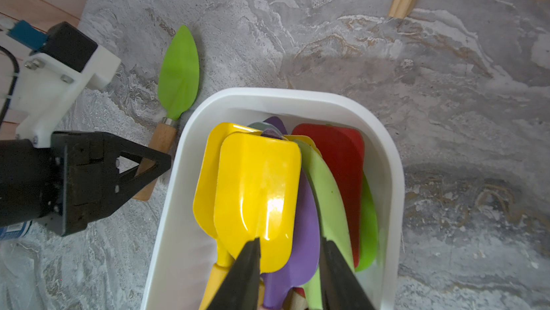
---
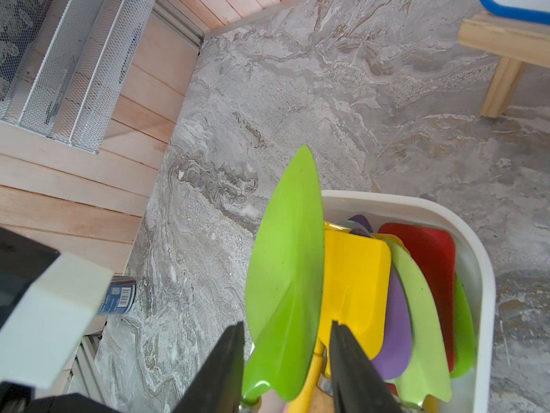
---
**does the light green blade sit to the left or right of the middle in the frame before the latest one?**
Left

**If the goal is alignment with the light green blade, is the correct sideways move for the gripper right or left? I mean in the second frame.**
Right

